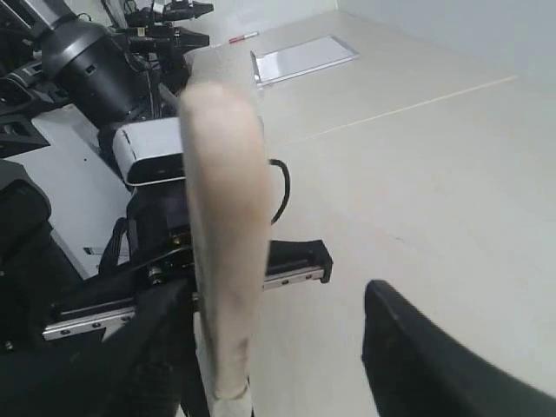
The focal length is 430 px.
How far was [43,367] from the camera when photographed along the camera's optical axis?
0.42 m

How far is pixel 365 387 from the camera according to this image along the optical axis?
13.47 inches

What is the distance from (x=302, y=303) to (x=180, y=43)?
0.85 meters

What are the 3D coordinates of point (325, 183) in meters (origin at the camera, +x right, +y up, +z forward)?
(0.072, 0.012, 0.632)

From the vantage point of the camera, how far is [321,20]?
1843mm

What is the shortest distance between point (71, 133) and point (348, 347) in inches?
45.44

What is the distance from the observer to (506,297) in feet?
1.25

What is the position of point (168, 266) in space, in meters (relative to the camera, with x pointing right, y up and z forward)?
(-0.058, -0.040, 0.231)

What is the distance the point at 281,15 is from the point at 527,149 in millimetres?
1673

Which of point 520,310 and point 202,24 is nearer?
point 520,310

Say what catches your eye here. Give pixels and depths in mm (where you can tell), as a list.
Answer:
- brush handle (227, 218)
- white sheet (304, 56): 1370 mm

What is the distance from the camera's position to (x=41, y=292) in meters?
0.44

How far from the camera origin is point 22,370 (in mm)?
428

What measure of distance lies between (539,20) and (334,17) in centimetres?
125.2

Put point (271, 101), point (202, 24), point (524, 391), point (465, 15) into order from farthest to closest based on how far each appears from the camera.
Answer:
point (202, 24) > point (271, 101) > point (465, 15) > point (524, 391)

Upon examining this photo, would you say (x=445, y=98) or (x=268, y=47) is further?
(x=268, y=47)

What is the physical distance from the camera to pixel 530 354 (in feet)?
1.09

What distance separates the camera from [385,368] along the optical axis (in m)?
0.10
